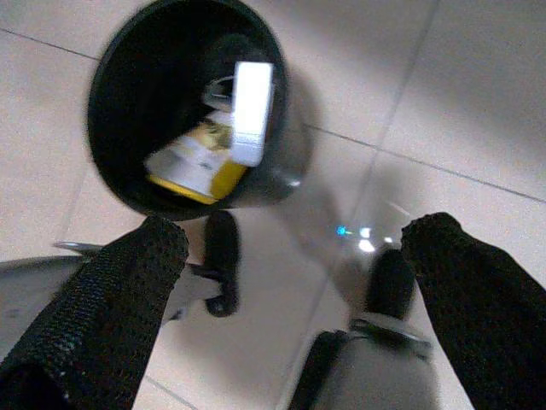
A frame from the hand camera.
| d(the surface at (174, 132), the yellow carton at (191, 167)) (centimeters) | 9.7 |
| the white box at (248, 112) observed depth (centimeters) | 33.6 |
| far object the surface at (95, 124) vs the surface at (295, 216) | surface at (295, 216) |
